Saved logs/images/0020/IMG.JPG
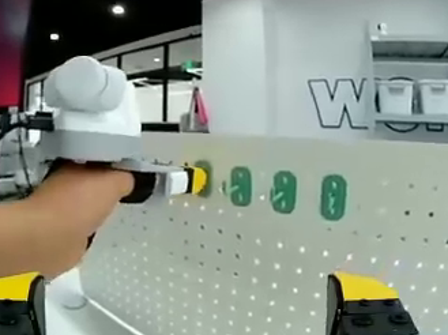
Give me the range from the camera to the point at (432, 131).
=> around 6.7 ft
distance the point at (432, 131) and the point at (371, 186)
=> around 8.2 ft
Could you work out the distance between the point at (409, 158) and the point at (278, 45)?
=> around 9.1 ft
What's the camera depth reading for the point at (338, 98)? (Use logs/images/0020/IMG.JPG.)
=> around 8.1 ft
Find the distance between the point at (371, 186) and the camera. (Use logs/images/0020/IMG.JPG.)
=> around 0.8 ft
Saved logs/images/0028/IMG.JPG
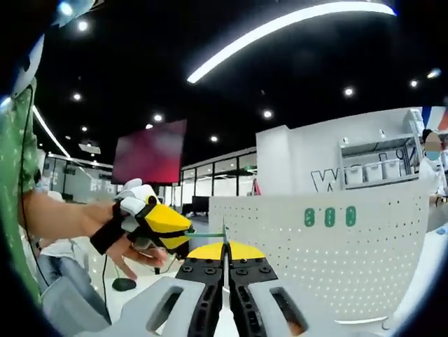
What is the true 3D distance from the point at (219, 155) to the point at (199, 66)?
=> around 12.2 ft
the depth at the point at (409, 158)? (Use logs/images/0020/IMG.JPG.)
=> around 0.7 ft
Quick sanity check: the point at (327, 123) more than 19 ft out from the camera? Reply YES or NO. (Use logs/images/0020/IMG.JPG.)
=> NO
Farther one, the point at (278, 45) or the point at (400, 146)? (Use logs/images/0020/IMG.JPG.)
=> the point at (278, 45)
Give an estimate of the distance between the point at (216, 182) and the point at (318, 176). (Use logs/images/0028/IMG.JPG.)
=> around 10.8 ft
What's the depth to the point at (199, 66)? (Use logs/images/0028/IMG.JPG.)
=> around 4.5 ft
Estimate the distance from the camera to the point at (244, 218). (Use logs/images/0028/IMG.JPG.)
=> around 1.4 ft
